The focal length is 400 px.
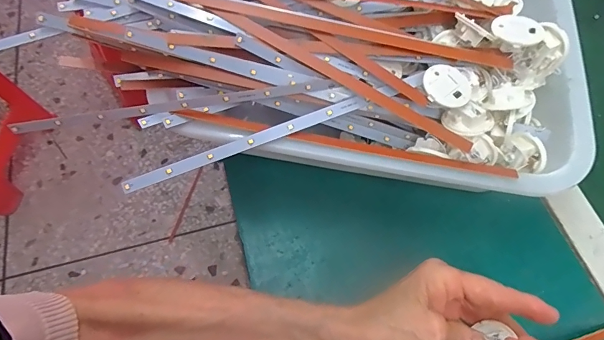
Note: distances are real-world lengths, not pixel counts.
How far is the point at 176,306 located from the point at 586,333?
33.3 centimetres

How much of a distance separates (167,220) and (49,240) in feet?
1.105

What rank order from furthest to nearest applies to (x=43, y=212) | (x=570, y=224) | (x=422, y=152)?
1. (x=43, y=212)
2. (x=570, y=224)
3. (x=422, y=152)

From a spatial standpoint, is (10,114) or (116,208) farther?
(10,114)

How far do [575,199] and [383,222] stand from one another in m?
0.191

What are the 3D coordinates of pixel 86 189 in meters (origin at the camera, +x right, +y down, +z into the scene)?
(-0.674, 0.061, 1.235)

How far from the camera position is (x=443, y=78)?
30.8 centimetres

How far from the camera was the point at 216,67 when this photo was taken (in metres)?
0.317

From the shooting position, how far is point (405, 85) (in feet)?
1.038

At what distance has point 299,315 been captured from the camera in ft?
0.935

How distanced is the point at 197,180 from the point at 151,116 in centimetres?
95.6

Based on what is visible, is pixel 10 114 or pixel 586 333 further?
pixel 10 114

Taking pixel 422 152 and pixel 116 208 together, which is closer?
pixel 422 152

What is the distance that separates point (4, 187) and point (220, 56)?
1.249m

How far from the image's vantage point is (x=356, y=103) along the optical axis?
315 millimetres

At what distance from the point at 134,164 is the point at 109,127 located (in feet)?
0.555

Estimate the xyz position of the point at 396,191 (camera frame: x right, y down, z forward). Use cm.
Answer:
(9.5, 2.2, 39.8)

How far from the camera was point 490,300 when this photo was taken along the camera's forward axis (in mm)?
269

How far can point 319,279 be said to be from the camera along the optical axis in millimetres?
359

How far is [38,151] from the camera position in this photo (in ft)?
4.232

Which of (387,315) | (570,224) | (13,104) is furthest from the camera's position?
(13,104)

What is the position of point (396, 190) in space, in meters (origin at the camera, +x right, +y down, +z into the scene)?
(0.095, 0.020, 0.398)

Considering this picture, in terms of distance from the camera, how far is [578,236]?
0.376 m
